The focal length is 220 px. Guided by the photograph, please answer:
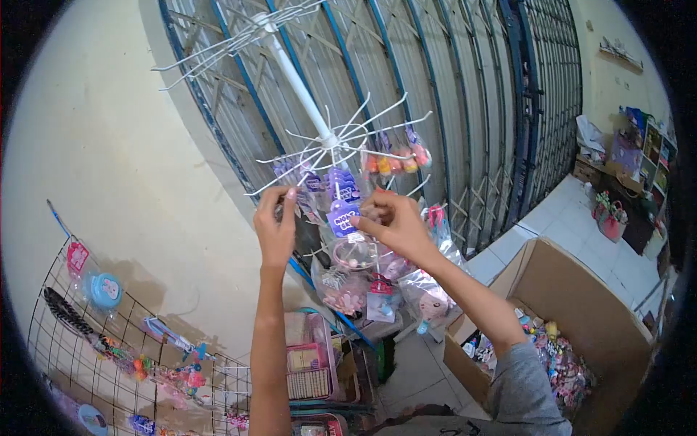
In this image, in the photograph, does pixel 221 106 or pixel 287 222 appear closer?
pixel 287 222

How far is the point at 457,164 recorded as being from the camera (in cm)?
100.0

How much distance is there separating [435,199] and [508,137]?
1.946ft

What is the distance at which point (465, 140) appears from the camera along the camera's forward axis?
0.88 m

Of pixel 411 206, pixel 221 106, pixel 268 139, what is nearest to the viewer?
pixel 411 206

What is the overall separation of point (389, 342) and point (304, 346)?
812 mm

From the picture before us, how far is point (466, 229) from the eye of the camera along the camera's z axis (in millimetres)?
1257

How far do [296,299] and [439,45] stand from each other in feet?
3.99

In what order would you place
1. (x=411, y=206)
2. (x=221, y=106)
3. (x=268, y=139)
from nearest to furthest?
(x=411, y=206) < (x=221, y=106) < (x=268, y=139)

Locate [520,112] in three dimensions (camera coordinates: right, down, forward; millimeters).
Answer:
(981, -561, 854)

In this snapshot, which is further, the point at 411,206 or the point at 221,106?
the point at 221,106

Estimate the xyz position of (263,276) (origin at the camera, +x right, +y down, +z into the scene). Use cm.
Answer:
(-10.8, 8.5, 28.1)

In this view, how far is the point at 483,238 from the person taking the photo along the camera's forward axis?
138.6cm

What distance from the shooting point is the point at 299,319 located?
0.78 metres

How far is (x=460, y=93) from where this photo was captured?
2.458ft

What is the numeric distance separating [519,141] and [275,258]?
4.849ft

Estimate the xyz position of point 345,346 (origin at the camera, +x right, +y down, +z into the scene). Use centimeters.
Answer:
(0.8, 63.7, 93.6)

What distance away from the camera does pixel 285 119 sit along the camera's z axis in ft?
2.34

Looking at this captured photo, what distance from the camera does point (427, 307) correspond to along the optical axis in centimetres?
40.7

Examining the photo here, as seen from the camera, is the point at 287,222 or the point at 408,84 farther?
the point at 408,84

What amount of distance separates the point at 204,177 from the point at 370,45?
0.69m

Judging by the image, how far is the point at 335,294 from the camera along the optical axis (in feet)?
1.75

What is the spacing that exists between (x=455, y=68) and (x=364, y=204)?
0.84 meters
